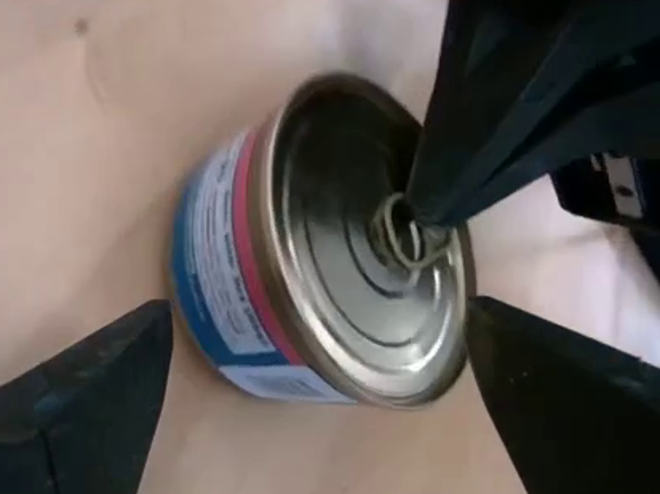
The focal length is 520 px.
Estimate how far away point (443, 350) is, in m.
0.14
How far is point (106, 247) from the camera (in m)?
0.13
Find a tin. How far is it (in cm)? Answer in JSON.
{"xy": [325, 322], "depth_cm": 11.7}
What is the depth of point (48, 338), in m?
0.12
